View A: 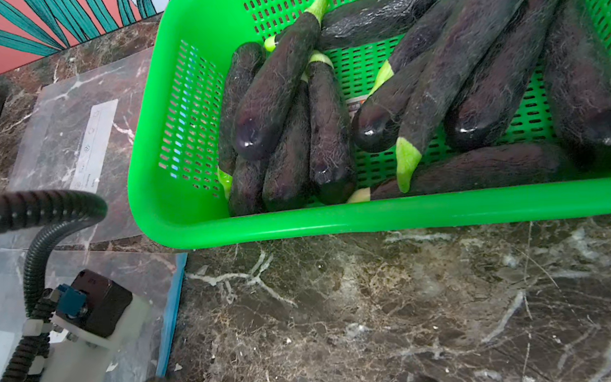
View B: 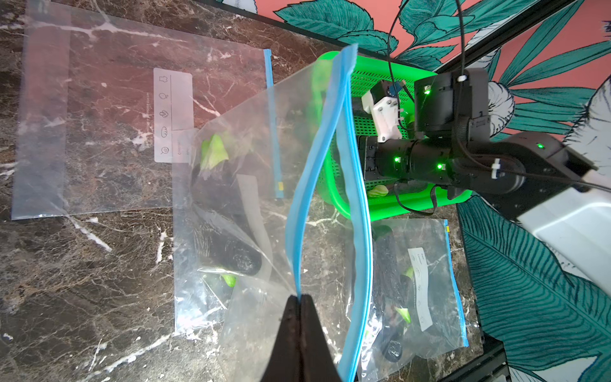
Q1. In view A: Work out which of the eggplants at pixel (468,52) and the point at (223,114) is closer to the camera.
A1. The eggplants at pixel (468,52)

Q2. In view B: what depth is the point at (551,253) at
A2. 485 mm

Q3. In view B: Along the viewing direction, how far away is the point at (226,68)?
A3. 379 mm

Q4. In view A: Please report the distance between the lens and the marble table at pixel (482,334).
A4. 228 mm

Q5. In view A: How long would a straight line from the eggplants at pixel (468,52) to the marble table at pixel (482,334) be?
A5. 180 mm

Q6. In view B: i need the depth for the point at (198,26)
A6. 370 mm

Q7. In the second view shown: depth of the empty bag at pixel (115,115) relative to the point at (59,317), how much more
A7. 56 mm

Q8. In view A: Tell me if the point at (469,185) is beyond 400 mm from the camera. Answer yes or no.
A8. No

